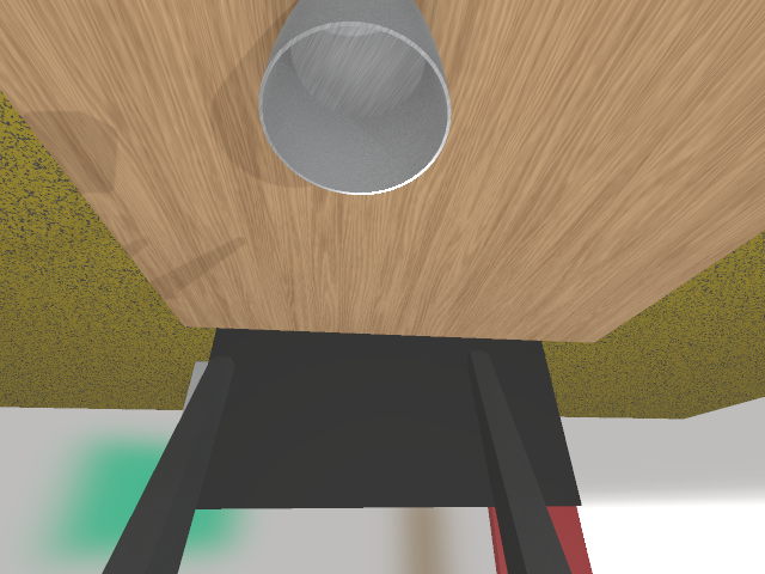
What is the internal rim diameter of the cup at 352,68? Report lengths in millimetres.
Around 81 mm.
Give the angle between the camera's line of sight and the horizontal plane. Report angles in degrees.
Around 31°.
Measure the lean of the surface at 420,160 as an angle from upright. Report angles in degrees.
Around 2°.
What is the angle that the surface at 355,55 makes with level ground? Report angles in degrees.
Around 0°.
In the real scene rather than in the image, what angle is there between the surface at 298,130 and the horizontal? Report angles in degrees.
Around 85°.
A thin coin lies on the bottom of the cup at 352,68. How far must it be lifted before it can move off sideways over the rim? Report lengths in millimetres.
Around 58 mm.
